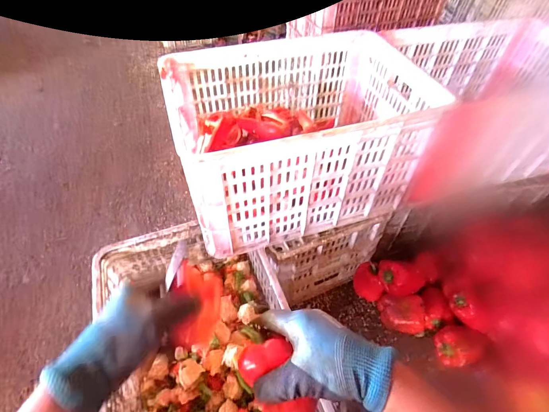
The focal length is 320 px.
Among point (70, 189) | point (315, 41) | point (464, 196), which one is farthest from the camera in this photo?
point (70, 189)

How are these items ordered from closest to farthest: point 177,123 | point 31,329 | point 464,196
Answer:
point 177,123 < point 31,329 < point 464,196

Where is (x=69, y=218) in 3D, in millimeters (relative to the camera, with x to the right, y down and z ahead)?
(-694, 41, 1081)

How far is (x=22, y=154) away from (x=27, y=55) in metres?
1.020

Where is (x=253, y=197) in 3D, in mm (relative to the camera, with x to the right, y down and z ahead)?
(-39, -15, 589)

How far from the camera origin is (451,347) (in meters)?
0.789

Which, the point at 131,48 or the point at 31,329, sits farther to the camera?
the point at 131,48

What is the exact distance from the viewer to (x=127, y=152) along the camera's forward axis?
130.5 cm

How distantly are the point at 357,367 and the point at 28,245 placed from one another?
44.47 inches

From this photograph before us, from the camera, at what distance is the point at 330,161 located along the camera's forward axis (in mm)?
583

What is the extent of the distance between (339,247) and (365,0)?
31.38 inches

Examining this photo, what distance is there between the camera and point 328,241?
74.5 centimetres

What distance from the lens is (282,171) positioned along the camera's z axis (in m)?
0.562

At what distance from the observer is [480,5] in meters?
1.285

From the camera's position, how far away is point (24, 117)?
1.450 metres

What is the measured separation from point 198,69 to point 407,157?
487mm

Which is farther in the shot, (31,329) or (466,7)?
(466,7)

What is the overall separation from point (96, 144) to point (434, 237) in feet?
4.459

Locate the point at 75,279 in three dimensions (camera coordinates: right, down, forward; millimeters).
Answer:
(-600, 222, 964)

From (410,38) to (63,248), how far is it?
1196mm

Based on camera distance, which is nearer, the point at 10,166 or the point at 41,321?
the point at 41,321

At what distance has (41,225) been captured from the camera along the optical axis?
1.065 m

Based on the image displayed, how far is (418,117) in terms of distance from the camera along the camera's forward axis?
0.560m
